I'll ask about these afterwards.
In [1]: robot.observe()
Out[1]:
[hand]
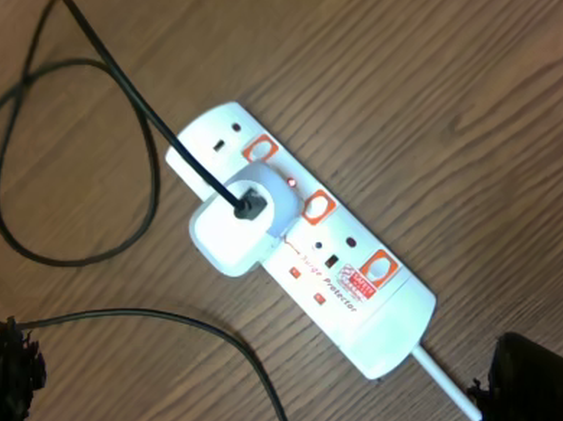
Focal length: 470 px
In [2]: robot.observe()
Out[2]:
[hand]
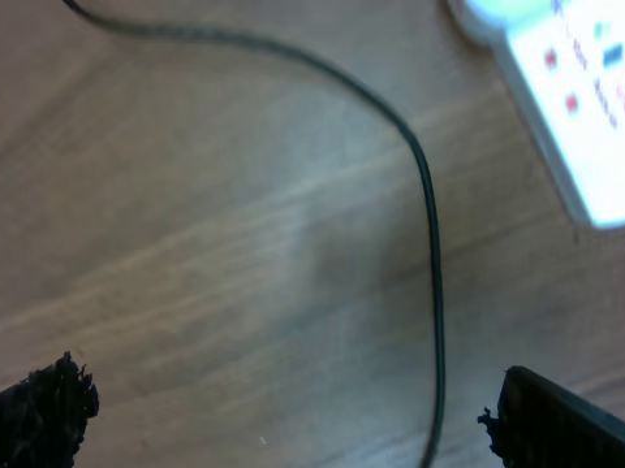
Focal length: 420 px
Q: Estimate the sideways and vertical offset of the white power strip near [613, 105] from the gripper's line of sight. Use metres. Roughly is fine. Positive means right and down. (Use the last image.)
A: (0.14, -0.05)
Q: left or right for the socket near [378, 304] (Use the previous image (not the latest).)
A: right
